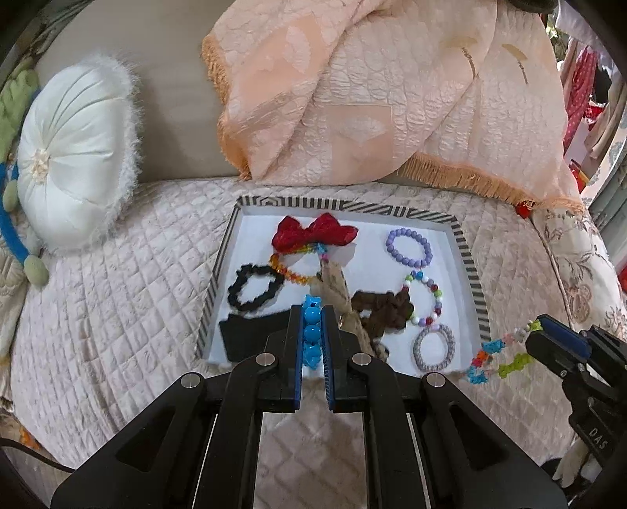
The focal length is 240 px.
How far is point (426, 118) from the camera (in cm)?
28.5
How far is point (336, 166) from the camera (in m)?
0.368
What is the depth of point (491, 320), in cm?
26.6
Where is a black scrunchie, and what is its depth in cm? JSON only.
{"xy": [247, 271], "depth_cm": 28.7}
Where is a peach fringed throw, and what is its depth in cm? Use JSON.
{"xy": [447, 92], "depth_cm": 25.4}
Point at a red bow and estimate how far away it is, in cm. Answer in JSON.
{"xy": [325, 230], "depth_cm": 30.6}
